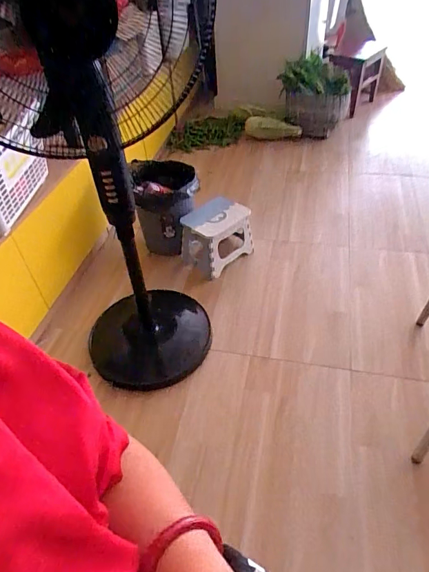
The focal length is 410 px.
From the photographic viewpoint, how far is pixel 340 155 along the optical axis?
1.838 meters

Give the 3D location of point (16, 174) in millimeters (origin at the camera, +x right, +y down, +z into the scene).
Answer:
(-522, -294, 1079)

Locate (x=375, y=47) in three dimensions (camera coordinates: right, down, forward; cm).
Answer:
(79.5, -118.0, 201.8)

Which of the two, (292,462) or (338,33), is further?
(338,33)

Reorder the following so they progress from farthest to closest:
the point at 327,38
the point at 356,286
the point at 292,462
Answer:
the point at 327,38 > the point at 356,286 > the point at 292,462

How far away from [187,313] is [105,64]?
90.4 centimetres

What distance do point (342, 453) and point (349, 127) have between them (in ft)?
6.425

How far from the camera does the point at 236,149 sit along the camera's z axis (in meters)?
2.008

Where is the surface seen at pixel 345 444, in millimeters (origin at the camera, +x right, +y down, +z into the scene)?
(346, 421, 1081)

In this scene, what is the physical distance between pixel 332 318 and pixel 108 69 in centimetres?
103.6

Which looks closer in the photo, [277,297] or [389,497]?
[389,497]

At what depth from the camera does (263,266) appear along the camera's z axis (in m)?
1.522

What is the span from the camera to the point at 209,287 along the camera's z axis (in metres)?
1.495

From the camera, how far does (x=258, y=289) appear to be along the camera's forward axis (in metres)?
1.533

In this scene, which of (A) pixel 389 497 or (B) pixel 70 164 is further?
(B) pixel 70 164

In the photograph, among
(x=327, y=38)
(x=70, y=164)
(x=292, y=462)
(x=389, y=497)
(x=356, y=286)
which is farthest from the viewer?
(x=327, y=38)

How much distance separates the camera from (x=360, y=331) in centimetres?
132.7

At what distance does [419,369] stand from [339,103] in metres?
1.351

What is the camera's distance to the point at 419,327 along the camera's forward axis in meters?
1.241

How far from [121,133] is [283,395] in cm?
82.5

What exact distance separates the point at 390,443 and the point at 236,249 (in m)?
0.809

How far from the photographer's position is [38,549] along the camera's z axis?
218 millimetres

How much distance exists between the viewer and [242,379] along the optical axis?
4.015 feet
